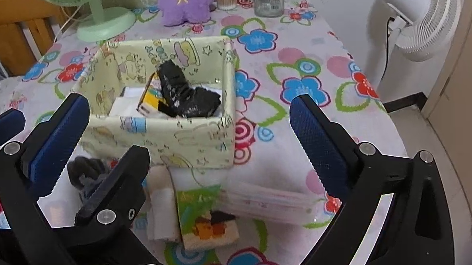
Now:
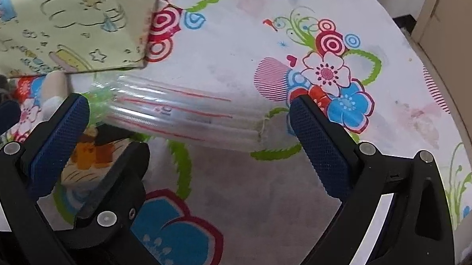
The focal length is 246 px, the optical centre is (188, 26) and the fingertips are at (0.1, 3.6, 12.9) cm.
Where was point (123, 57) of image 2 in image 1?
[221, 163]
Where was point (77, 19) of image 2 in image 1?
[200, 142]
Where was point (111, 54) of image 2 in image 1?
[213, 161]
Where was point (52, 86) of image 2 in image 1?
[159, 178]
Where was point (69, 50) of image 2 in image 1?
[181, 156]
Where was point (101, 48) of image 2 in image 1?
[207, 158]
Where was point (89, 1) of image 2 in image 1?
[216, 135]
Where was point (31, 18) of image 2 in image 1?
[160, 136]
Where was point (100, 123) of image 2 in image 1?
[213, 210]
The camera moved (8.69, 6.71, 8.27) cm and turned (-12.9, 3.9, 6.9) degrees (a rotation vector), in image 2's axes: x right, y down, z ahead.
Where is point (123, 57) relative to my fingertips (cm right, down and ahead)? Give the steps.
Same point in image 1: (221, 163)
Lens distortion: too large to triangulate
Estimated depth ≈ 19.3 cm
Right of the camera ≈ -5.3 cm
Down from the camera ≈ 2.5 cm
Offset = (right, down, depth) − fingertips = (-5.3, 2.5, 19.3) − (0.1, 3.6, 12.9) = (-5.4, -1.1, 6.4) cm
Would the fingertips close on that exact spot? no
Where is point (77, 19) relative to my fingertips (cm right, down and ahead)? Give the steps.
Same point in image 1: (200, 142)
Lens distortion: too large to triangulate
Estimated depth ≈ 16.4 cm
Right of the camera ≈ -8.0 cm
Down from the camera ≈ -0.5 cm
Offset = (right, down, depth) − fingertips = (-8.0, -0.5, 16.4) − (0.1, 3.6, 12.9) = (-8.1, -4.1, 3.5) cm
Would the fingertips close on that exact spot? no
